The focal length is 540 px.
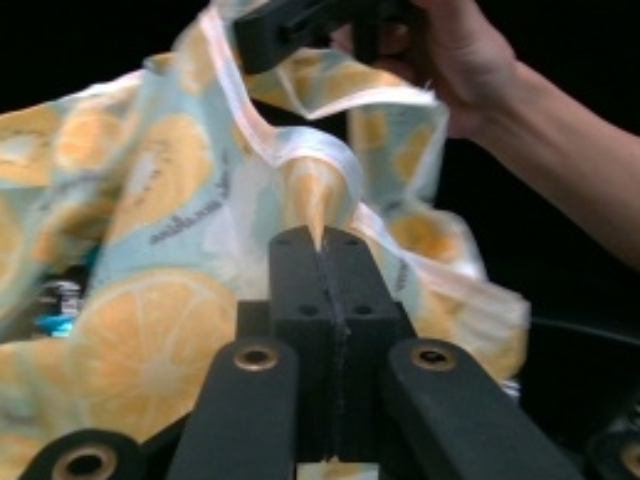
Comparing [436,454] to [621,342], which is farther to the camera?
[621,342]

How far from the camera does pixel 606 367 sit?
40.9 cm

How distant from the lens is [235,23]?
0.20 metres

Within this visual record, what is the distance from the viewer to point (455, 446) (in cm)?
5.7

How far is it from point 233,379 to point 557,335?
38.4 cm

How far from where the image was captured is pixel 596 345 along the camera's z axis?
0.40 meters

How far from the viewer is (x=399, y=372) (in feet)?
0.23

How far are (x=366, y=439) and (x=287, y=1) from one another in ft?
0.60

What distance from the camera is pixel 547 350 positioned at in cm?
41.0

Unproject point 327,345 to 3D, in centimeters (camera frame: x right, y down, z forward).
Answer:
(0.1, 1.6, 8.1)

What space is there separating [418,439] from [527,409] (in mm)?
467

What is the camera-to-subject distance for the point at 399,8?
0.898ft

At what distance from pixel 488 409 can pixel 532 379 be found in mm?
441

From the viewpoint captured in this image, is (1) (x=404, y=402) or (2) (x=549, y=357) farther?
(2) (x=549, y=357)

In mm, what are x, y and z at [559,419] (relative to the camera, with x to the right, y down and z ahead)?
(200, 152, 477)

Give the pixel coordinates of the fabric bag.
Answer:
(196, 223)

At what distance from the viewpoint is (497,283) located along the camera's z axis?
0.43 m
